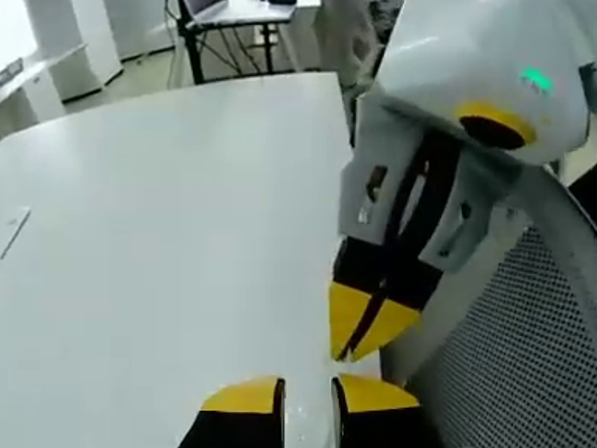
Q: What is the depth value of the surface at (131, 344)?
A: 28.4 centimeters from the camera.
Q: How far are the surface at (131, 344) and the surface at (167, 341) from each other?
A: I'd say 4.1 centimeters.
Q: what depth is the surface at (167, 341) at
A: Somewhere near 28.6 centimeters.
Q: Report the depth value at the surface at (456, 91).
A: It's 8.1 centimeters away.
